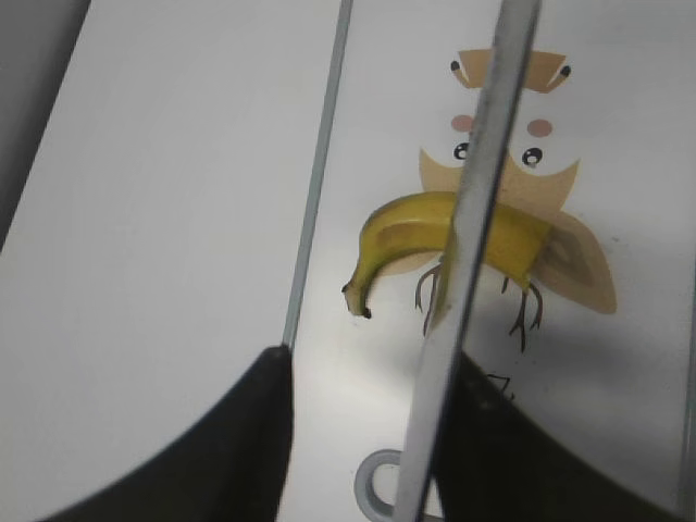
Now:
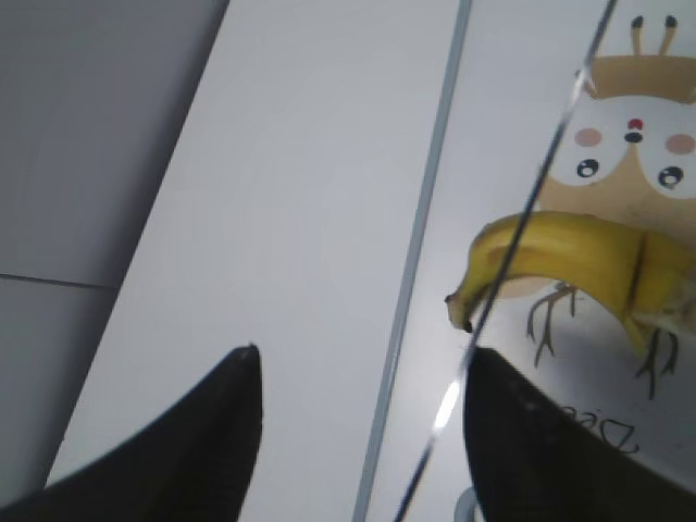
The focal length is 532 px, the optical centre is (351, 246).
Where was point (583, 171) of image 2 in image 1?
[459, 154]
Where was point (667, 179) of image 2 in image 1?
[529, 159]
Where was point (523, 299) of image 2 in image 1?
[410, 274]
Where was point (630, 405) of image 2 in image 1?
[506, 360]
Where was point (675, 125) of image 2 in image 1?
[534, 113]
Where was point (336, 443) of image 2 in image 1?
hidden
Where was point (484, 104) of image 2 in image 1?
[368, 90]
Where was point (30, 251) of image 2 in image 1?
out of view
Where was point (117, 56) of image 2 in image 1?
out of view
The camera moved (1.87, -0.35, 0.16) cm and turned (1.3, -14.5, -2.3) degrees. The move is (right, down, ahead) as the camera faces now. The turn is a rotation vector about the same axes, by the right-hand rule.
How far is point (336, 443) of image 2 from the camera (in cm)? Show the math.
Match in image 1: hidden, so can't triangulate
Estimated depth ~ 34.1 cm
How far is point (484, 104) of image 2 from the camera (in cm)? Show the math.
Match in image 1: (368, 90)
Lens distortion: small
With the camera's turn undone = (368, 90) rotated by (-1.3, 14.5, 2.3) degrees = (513, 100)
Parallax in x = 513 - 484 = 29 px
Pixels from centre = 513 - 351 = 162 px
Depth = (focal length * move right - pixels from centre * move ahead) / parallax = (532 * 1.87 - 162 * 0.16) / 29 = (994.84 - 25.92) / 29 = 968.92 / 29 = 33.4 cm
